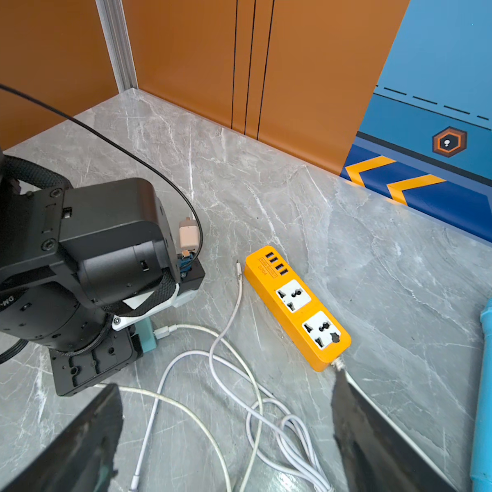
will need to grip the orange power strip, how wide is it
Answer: around 5.5 cm
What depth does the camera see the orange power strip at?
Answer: around 32.2 cm
